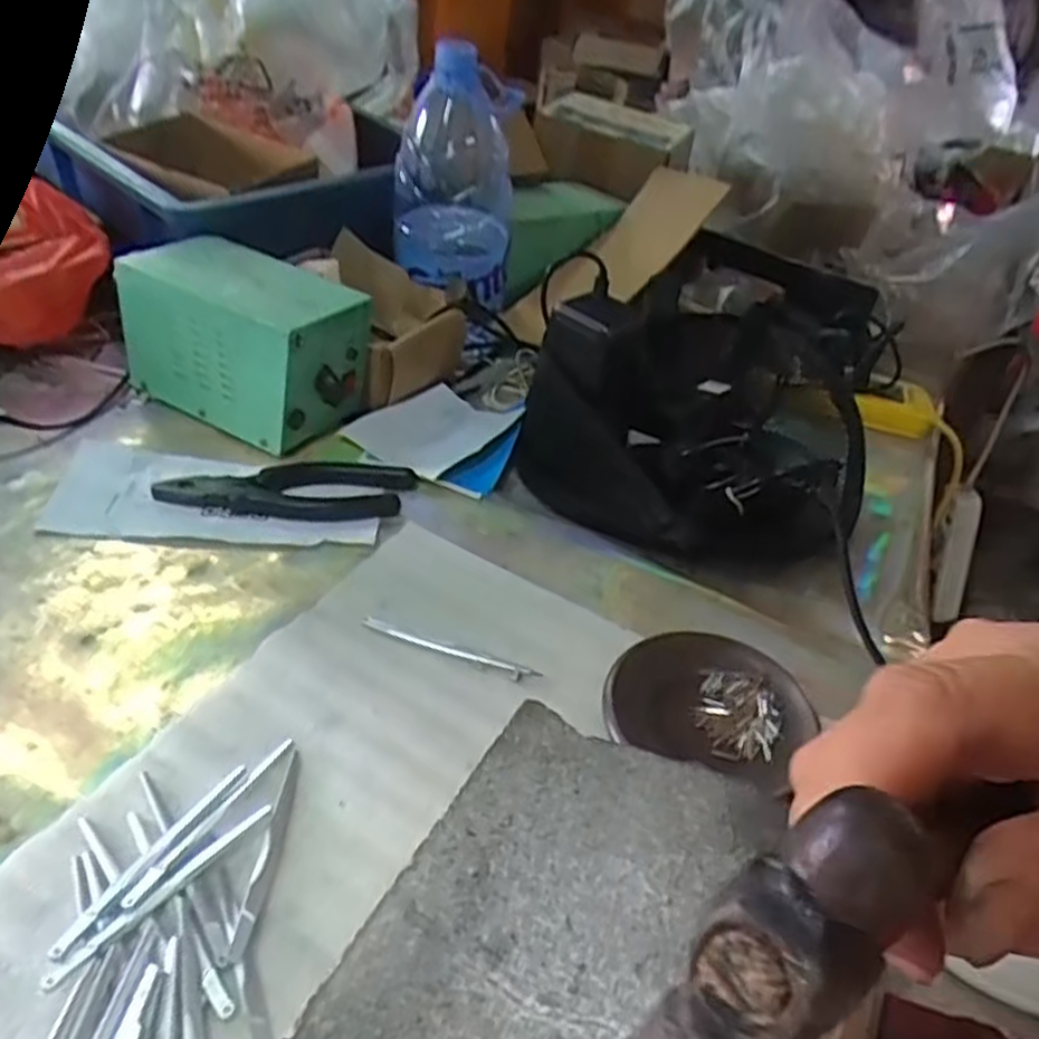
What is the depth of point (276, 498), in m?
0.560
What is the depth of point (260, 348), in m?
0.582
